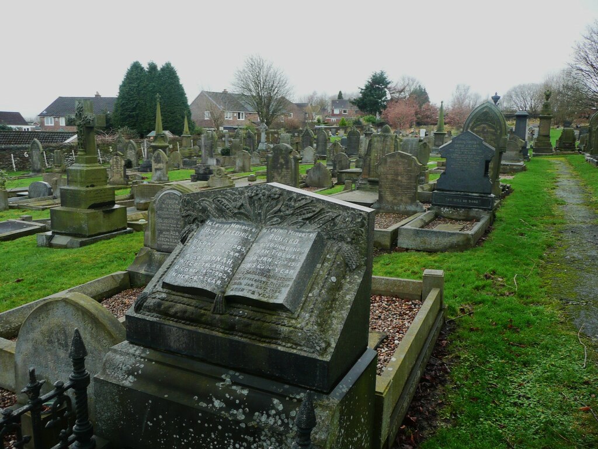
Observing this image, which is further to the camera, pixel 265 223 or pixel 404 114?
pixel 404 114

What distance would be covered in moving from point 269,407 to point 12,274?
774 centimetres

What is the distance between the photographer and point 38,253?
1021 centimetres

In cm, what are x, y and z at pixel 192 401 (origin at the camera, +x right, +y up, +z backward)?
(-73, -122, -305)

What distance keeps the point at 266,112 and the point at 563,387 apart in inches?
2209

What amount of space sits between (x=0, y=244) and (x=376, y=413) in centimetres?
1090

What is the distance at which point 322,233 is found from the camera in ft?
11.1

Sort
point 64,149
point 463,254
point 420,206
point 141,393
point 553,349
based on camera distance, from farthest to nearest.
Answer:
point 64,149 → point 420,206 → point 463,254 → point 553,349 → point 141,393

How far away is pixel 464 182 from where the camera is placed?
11969 mm

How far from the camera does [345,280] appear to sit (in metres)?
3.24

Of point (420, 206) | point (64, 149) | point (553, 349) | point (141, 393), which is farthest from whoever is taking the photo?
point (64, 149)

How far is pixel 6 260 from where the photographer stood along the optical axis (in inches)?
375

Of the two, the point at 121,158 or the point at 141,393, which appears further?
the point at 121,158

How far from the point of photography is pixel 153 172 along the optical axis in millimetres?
20672

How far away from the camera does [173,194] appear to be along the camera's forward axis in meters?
7.47

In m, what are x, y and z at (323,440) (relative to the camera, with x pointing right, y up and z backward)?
(0.15, -1.30, -2.68)

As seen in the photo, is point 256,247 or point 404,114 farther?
point 404,114

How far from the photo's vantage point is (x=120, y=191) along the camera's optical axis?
20.2m

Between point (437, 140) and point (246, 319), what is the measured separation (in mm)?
35868

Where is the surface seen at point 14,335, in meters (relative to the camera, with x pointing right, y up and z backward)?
(-3.73, -1.46, -5.85)

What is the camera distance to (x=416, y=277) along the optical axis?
315 inches

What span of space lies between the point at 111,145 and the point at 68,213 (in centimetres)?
2862

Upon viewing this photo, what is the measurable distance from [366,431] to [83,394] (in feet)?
6.83
